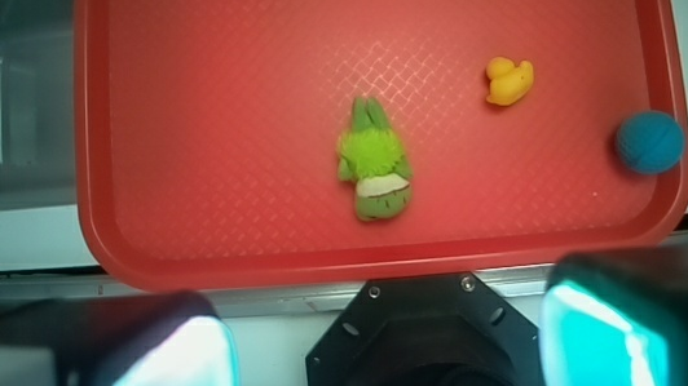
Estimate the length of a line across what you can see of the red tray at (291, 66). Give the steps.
Real span ≈ 41.4 cm
Edges: (73, 76), (677, 50)
Apparent span = √((677 − 73)² + (76 − 50)²) = 605 px
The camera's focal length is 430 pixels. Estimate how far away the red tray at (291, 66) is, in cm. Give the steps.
Distance from the camera = focal length × real span / apparent span = 430 × 41.4 / 605 = 29.4 cm
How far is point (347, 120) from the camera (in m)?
0.290
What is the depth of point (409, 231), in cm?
28.6
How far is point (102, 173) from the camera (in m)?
0.278
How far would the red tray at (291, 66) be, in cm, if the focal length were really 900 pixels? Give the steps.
Distance from the camera = focal length × real span / apparent span = 900 × 41.4 / 605 = 61.6 cm
